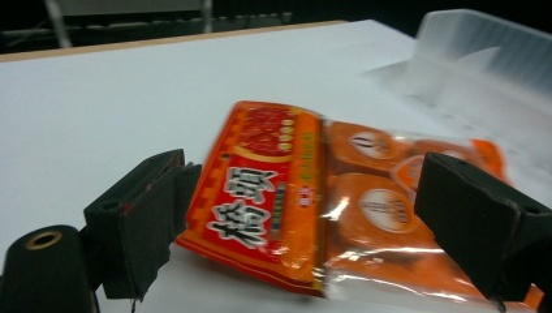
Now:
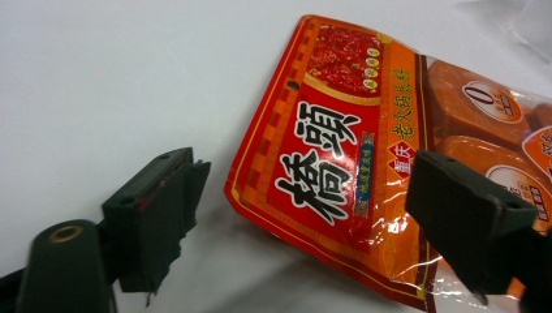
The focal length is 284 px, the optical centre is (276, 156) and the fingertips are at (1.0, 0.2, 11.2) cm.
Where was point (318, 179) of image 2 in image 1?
[243, 219]
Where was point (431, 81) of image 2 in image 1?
[328, 137]
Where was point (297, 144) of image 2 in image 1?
[227, 197]
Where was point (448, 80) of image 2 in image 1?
[341, 134]
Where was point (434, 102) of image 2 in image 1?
[330, 152]
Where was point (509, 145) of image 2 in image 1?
[385, 174]
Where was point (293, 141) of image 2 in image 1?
[224, 196]
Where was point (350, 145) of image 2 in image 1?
[268, 192]
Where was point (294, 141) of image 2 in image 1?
[225, 195]
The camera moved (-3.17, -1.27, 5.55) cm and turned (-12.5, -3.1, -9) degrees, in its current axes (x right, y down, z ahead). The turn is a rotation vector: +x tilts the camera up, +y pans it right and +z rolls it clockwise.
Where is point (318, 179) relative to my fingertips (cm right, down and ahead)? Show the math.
Match in image 1: (243, 219)
Lens distortion: small
Corrected for the turn = (243, 219) rotated by (12.5, 3.1, 9) degrees = (255, 152)
Parallax in x = 255 - 318 = -63 px
Pixels from centre = 255 - 276 = -21 px
Depth = (focal length * move right - pixels from centre * move ahead) / parallax = (284 * (-3.17) - (-21) * 5.55) / (-63) = (-900.28 - (-116.55)) / (-63) = -783.73 / (-63) = 12.4 cm
Right of the camera = (x - centre x) * depth / focal length = (318 - 276) * 12.4 / 284 = 1.8 cm
Down from the camera = (y - centre y) * depth / focal length = (179 - 156) * 12.4 / 284 = 1.0 cm
Offset = (right, down, depth) - fingertips = (1.8, 1.0, 12.4) - (1.0, 0.2, 11.2) = (0.8, 0.8, 1.2) cm
Between the fingers? maybe
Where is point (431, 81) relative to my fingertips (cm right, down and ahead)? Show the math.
Match in image 1: (328, 137)
Lens distortion: small
Corrected for the turn = (328, 137) rotated by (12.5, 3.1, 9) degrees = (354, 83)
Parallax in x = 354 - 431 = -77 px
Pixels from centre = 354 - 276 = 78 px
Depth = (focal length * move right - pixels from centre * move ahead) / parallax = (284 * (-3.17) - 78 * 5.55) / (-77) = (-900.28 - 432.9) / (-77) = -1333.18 / (-77) = 17.3 cm
Right of the camera ~ 9.6 cm
Down from the camera ~ -4.6 cm
Offset = (right, down, depth) - fingertips = (9.6, -4.6, 17.3) - (1.0, 0.2, 11.2) = (8.6, -4.8, 6.1) cm
Between the fingers? no
